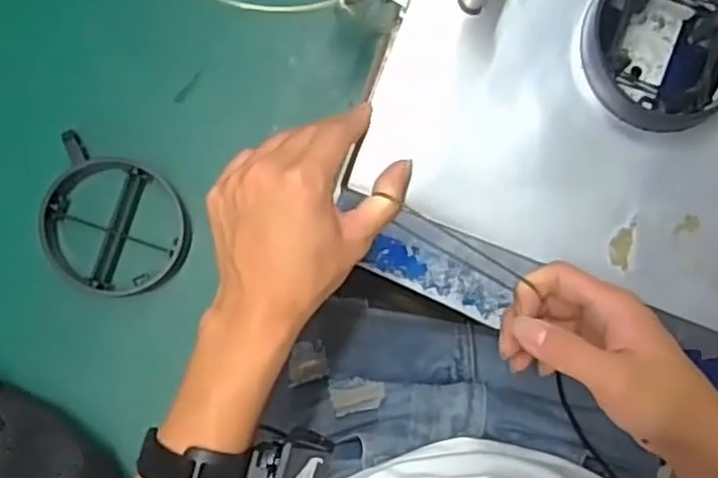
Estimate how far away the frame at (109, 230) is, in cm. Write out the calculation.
Edge pixels: (46, 192), (184, 263)
Actual span ≈ 11.5 cm
Span in the image = √((184 - 46)² + (263 - 192)²) = 155 px
Focal length ≈ 730 px
Depth = focal length · actual span / span in the image = 730 · 11.5 / 155 = 54.2 cm
